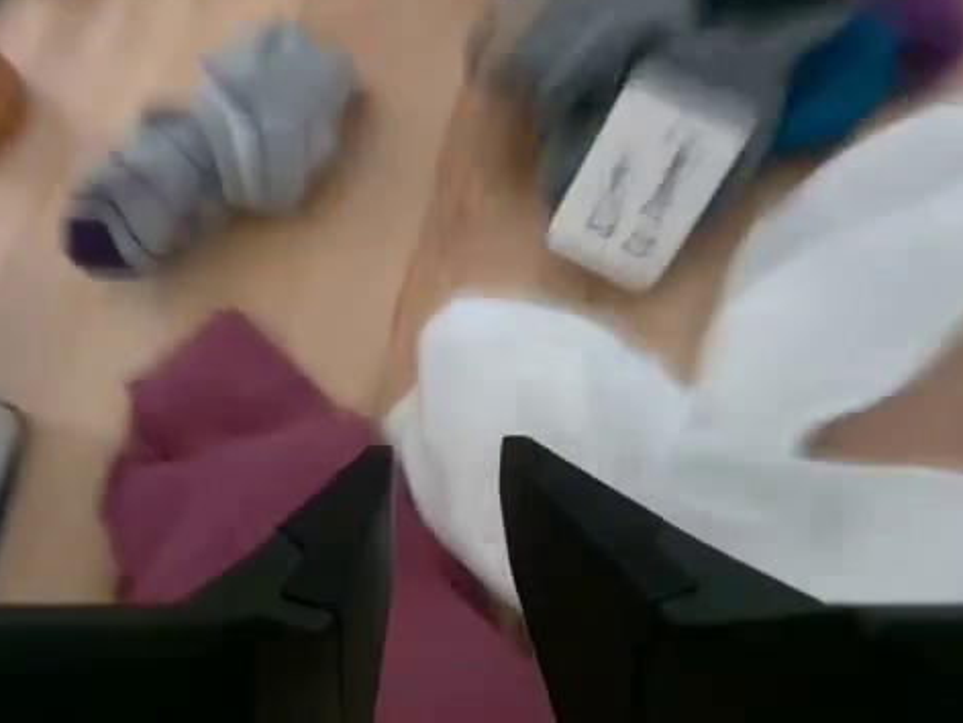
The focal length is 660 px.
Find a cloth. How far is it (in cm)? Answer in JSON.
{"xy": [233, 154], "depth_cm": 23.7}
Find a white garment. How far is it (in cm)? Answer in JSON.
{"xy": [872, 266], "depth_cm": 15.4}
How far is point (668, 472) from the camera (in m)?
0.157
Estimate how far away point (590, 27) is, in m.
0.187
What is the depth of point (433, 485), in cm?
18.0
